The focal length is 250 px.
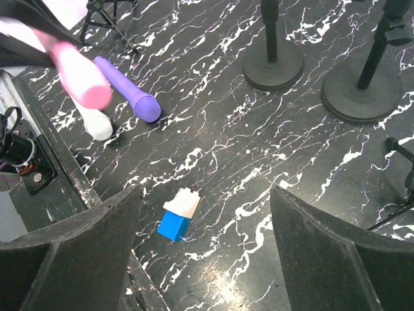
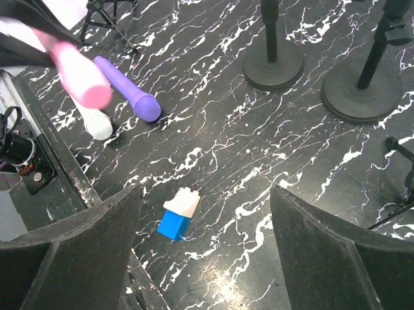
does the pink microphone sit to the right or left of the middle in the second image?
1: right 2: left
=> 2
